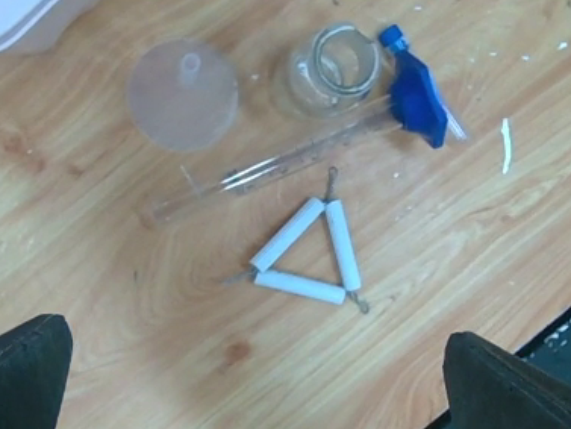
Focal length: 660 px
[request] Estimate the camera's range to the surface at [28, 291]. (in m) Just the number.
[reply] 0.365
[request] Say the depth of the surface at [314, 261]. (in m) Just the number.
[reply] 0.394
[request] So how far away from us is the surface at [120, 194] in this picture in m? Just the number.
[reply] 0.373
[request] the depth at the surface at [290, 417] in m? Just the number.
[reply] 0.396
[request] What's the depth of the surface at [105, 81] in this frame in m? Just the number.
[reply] 0.369
